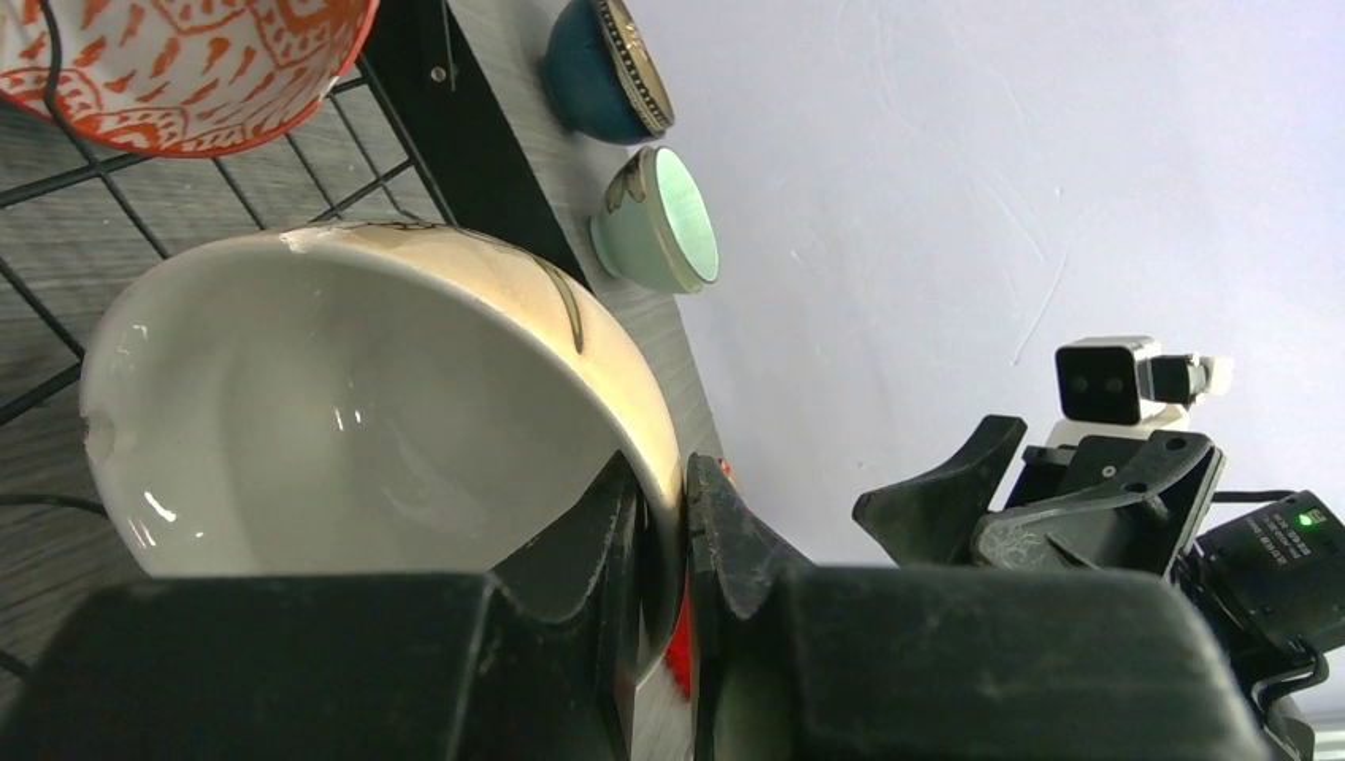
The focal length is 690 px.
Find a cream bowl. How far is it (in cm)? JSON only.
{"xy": [349, 413], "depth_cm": 16.3}
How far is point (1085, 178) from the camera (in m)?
0.63
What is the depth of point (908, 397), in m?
0.70
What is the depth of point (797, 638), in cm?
3.6
